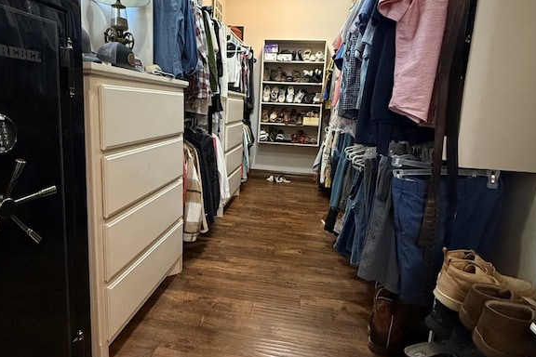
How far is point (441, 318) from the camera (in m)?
0.89
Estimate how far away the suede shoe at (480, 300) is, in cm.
73.0
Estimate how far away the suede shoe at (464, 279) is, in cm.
81.1
